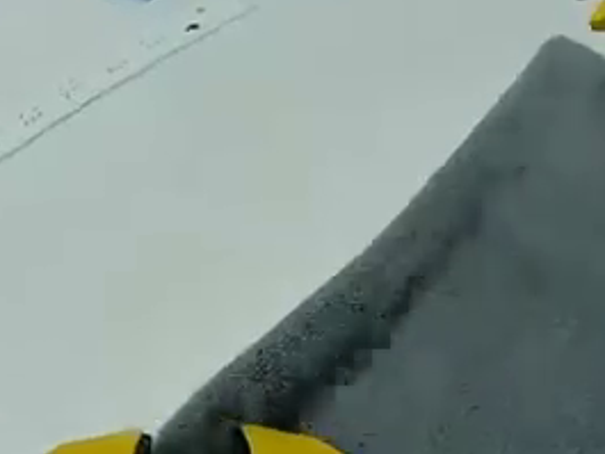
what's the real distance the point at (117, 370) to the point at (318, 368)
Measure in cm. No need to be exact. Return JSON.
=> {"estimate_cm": 11}
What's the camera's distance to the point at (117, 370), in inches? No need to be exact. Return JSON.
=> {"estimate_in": 8}
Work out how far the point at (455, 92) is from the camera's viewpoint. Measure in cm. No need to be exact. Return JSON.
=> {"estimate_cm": 30}
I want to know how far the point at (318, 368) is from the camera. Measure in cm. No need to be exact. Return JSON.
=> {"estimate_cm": 12}
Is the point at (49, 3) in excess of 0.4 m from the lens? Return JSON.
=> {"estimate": true}
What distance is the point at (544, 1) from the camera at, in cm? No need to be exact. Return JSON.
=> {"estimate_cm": 38}
